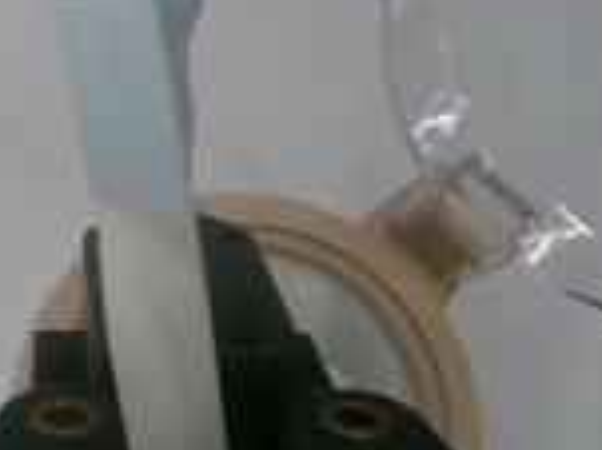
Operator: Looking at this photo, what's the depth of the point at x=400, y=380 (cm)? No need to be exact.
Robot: 16 cm.
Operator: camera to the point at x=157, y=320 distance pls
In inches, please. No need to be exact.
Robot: 3 in.
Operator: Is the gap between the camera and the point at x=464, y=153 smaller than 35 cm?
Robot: Yes.
